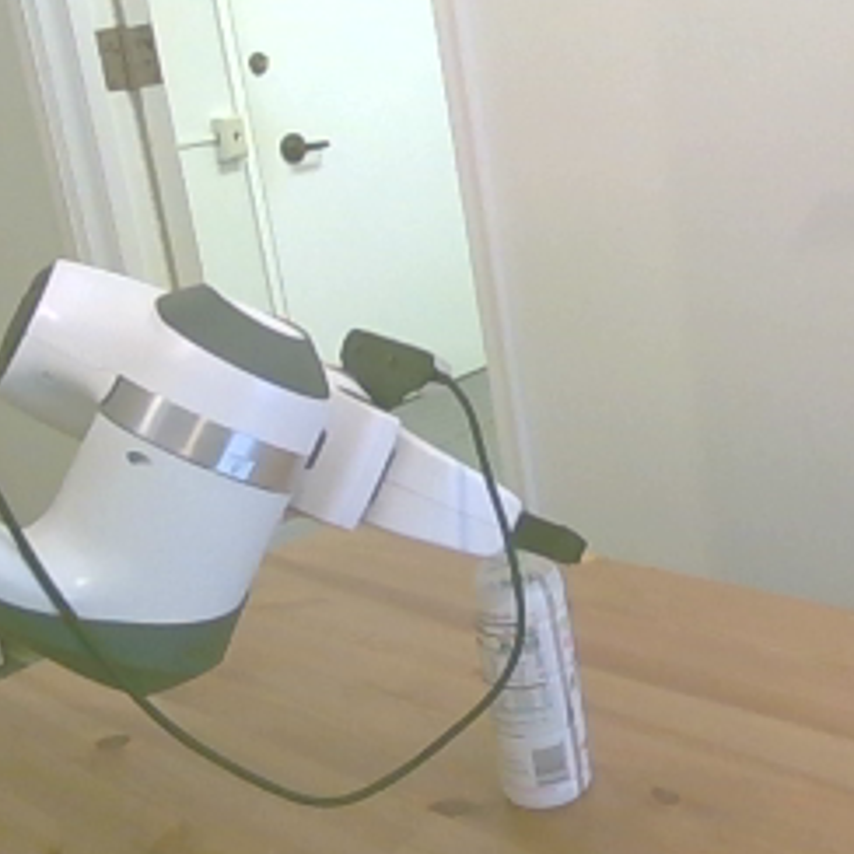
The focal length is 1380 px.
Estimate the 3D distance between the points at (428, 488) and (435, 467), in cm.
1.1
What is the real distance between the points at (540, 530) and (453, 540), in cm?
11.8
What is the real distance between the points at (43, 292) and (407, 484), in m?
0.197
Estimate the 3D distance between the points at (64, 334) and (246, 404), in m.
0.105
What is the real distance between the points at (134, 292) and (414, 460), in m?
0.160
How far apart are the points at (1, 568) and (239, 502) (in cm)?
10.0
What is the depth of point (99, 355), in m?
0.623
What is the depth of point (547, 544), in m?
0.823
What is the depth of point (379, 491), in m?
0.702
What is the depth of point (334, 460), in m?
0.695
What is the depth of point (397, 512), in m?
0.697
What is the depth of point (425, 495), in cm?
69.9
